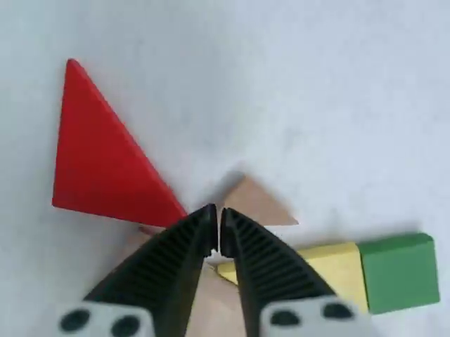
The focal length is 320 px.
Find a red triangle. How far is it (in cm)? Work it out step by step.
Location: (99, 158)
Endpoints: (53, 190), (131, 134)
Apparent size = √((131 - 53)² + (190 - 134)²) = 96 px
Real size ≈ 4.6 cm
Depth = focal length × real size / apparent size = 320 × 4.6 / 96 = 15.3 cm
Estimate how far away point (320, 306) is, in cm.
7.6
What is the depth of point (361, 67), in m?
0.146
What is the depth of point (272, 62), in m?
0.144
